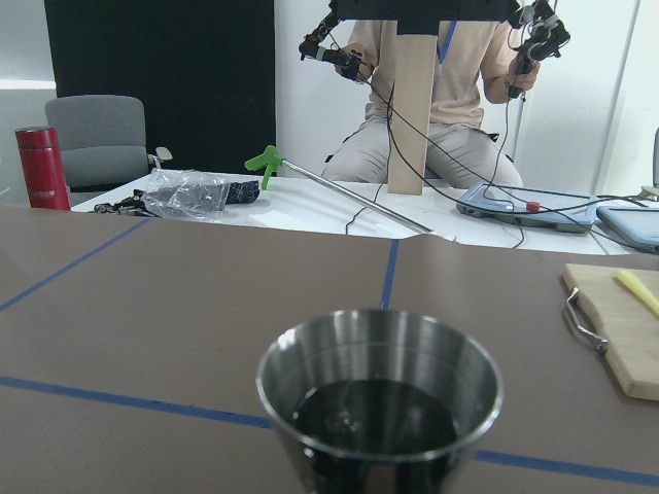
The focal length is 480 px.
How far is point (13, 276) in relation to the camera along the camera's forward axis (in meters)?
0.584

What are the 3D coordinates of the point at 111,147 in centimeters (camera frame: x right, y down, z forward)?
(-108.8, -50.9, 238.6)

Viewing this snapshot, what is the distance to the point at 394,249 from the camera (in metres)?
0.678

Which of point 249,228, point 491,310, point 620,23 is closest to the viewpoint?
point 491,310

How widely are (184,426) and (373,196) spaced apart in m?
0.985

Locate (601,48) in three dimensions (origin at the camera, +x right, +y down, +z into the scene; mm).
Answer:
(1270, -939, 2226)

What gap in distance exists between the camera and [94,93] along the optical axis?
2.500m

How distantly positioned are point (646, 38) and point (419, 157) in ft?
5.561

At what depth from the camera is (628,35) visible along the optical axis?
2.186 meters

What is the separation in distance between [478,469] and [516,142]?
240.0cm

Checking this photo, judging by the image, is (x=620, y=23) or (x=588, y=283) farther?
(x=620, y=23)

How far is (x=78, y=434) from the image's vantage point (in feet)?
1.145

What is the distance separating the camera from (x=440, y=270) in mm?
615

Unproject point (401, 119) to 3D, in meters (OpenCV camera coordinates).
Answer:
(0.181, -0.332, 1.222)

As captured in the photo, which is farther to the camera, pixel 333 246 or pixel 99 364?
pixel 333 246

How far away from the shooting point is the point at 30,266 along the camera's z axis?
61.2 cm

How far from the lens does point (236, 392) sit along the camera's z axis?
0.394 metres

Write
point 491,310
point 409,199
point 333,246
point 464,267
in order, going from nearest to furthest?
1. point 491,310
2. point 464,267
3. point 333,246
4. point 409,199

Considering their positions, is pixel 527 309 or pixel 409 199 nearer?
pixel 527 309

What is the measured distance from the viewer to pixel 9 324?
48.4 cm

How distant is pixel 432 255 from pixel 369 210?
50.7 centimetres

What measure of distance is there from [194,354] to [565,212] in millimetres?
919

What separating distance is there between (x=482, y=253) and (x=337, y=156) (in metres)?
0.928
